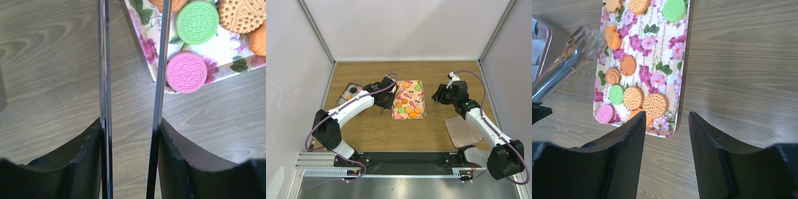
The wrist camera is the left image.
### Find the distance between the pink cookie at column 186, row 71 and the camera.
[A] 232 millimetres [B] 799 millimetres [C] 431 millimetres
A

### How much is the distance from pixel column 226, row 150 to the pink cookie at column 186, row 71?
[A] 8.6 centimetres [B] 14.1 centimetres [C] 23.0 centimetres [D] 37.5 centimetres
B

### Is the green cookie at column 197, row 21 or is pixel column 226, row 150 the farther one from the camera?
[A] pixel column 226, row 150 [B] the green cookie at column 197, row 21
A

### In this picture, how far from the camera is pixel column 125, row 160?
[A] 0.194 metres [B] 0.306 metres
B

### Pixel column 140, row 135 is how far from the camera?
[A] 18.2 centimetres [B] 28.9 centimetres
B

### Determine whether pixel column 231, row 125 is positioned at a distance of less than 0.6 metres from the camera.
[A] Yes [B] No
A

